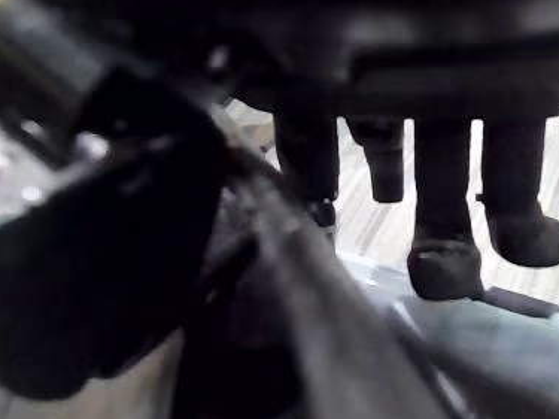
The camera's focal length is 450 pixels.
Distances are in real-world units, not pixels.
- the spot at pixel <352, 380> ↔ the spot at pixel <225, 140> distance: 2.0 inches
- closer: the spot at pixel <230, 91> or the spot at pixel <283, 160>: the spot at pixel <230, 91>
- distance the spot at pixel <535, 224> to the spot at pixel <283, 160>: 2.6 inches
